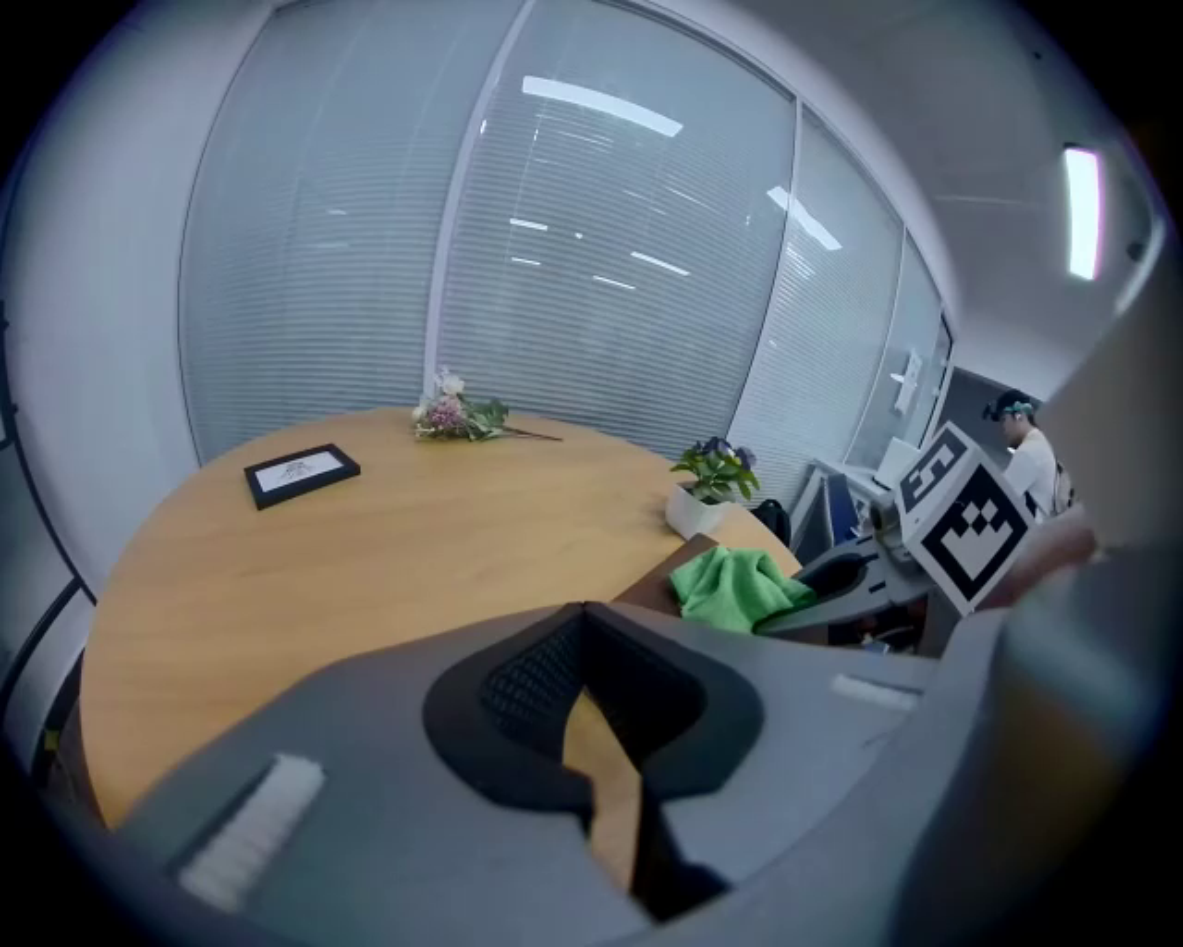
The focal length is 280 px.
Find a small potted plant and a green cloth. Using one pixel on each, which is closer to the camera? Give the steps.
Small potted plant: at (721, 468), depth ~ 34.8 cm
Green cloth: at (729, 590), depth ~ 18.3 cm
Compare the depths: 18.3 < 34.8
Closer to the camera: green cloth
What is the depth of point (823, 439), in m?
1.301
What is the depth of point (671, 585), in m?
0.232
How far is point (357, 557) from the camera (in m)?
0.219
